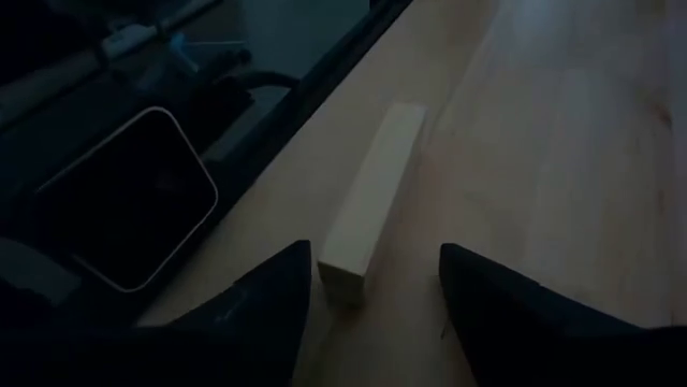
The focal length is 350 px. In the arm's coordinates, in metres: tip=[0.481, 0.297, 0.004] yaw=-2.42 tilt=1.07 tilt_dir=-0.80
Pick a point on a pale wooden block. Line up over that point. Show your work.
Pale wooden block: at (345, 262)
Where the gripper would land: (380, 254)
Error right in the picture ≈ -0.009 m
Error up in the picture ≈ -0.011 m
Picture right, in the arm's axes = (cos(yaw), sin(yaw)) = (cos(-2.42), sin(-2.42)) = (-0.751, -0.661)
Picture up, in the arm's axes = (-sin(yaw), cos(yaw)) = (0.661, -0.751)
Move = error right × picture right + error up × picture up = -0.009 × (-0.751, -0.661) + (-0.011) × (0.661, -0.751) = (-0.001, 0.014) m
Target = tip + move = (0.481, 0.297) + (-0.001, 0.014) = (0.480, 0.311) m
Distance to move = √((-0.001)² + 0.014²) = 0.014 m
Lined up before moving (within 0.02 m)? 0.014 < 0.02, so yes
